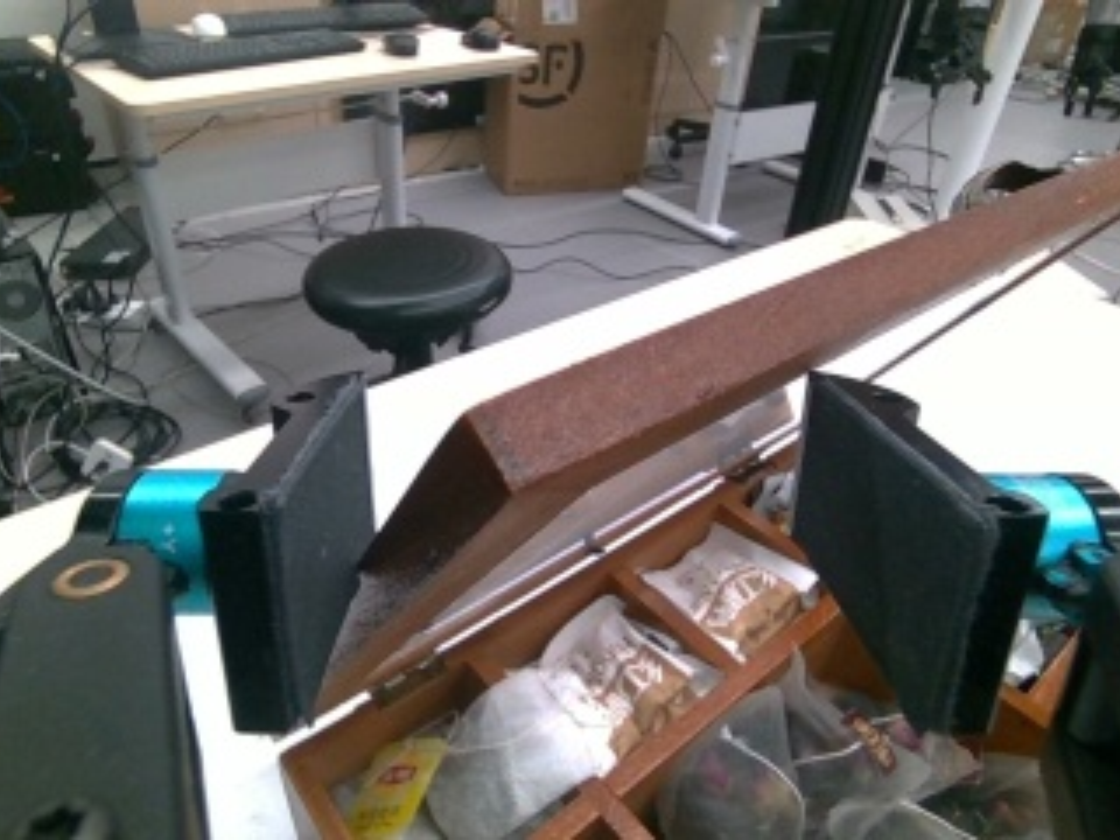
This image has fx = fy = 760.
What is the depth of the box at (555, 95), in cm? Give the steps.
True size: about 56.8 cm
Edges: (488, 92), (648, 100)
Size in pixels = sqrt((648 - 488)^2 + (100 - 92)^2) = 160 px
Depth = focal length * true size / size in pixels = 760 * 56.8 / 160 = 269.8 cm
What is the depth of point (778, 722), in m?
0.232
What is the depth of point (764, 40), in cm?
236.2
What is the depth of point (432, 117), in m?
2.713
